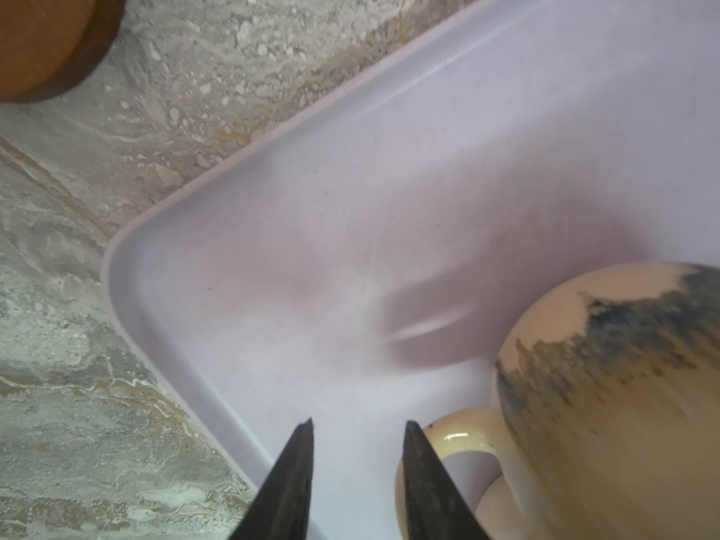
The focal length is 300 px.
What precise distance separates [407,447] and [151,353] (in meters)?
0.114

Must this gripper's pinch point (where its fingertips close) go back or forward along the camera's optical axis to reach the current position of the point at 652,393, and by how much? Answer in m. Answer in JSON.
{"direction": "back", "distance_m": 0.030}

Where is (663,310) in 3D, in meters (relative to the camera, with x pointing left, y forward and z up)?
(-0.076, 0.076, -0.010)

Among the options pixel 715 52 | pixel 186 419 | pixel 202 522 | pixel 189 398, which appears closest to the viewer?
pixel 715 52

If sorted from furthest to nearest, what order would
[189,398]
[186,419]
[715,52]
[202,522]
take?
[202,522] → [186,419] → [189,398] → [715,52]

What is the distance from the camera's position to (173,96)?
0.109 meters

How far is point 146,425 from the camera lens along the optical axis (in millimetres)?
163

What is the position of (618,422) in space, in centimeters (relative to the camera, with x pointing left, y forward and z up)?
(-5.8, 6.8, -3.2)

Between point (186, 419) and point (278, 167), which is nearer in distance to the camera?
point (278, 167)

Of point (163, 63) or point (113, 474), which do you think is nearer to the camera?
point (163, 63)

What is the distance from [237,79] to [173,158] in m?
0.038

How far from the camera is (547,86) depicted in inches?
4.06

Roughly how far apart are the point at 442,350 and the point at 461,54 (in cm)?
11.0

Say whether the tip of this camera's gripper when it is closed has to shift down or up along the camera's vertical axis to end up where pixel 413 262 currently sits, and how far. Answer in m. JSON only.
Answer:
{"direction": "up", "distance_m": 0.052}

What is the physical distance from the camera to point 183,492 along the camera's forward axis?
0.591ft

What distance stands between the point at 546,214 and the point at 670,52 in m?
0.059

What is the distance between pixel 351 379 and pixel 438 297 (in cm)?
5.6

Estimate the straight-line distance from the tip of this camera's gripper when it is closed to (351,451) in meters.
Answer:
0.078

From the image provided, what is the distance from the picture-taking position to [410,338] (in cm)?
13.8

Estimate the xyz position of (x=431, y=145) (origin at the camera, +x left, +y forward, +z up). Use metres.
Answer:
(-0.026, 0.110, 0.043)

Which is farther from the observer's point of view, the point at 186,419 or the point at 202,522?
the point at 202,522

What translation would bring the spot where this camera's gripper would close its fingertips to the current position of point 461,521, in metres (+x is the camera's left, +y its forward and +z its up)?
(-0.020, -0.036, 0.003)

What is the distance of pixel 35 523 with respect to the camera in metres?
0.191

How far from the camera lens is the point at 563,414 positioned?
7.8cm

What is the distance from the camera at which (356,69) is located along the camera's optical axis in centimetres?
10.5

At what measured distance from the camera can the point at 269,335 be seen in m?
0.139

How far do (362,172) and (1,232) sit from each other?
0.155 m
